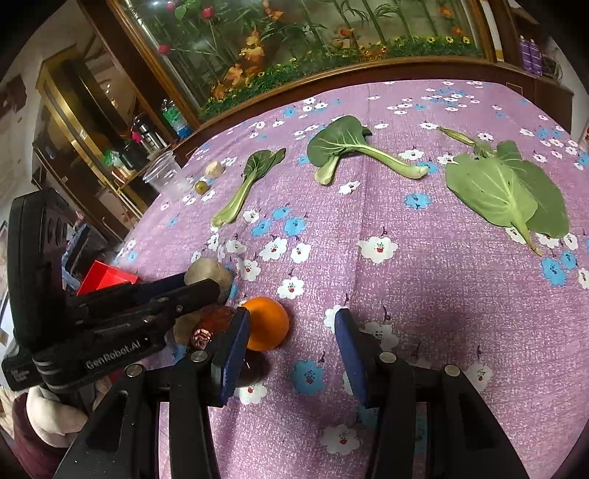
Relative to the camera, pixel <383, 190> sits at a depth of 183 mm.
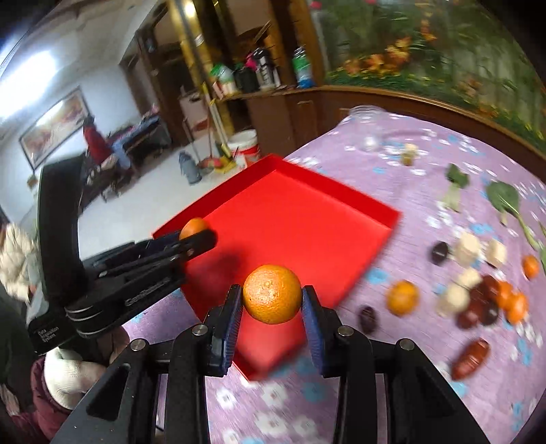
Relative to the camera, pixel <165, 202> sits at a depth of 2025 mm.
